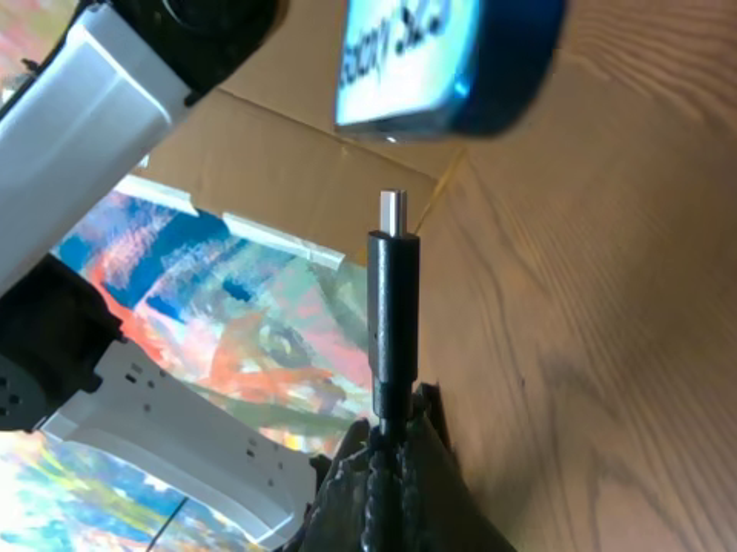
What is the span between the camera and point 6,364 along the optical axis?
0.28 m

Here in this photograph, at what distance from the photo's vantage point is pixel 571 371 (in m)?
0.40

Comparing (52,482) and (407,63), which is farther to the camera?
(52,482)

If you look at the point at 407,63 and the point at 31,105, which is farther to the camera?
the point at 31,105

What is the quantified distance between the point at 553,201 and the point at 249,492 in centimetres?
39.4

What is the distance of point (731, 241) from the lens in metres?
0.30

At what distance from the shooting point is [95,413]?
1.053 feet

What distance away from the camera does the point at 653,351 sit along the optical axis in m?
0.33

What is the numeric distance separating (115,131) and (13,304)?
0.456 ft

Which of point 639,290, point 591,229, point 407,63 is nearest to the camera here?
point 407,63

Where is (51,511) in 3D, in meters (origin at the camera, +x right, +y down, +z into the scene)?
(-0.768, 0.571, 1.210)

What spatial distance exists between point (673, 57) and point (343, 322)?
0.75m

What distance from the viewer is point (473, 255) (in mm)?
651

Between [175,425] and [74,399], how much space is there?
0.07m

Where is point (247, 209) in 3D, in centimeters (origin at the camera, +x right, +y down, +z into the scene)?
(-21.3, -11.9, 88.8)

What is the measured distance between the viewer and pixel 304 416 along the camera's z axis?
3.788ft

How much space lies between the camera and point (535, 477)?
39.3 cm

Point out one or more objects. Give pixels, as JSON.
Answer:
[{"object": "charger", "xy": [392, 307]}]
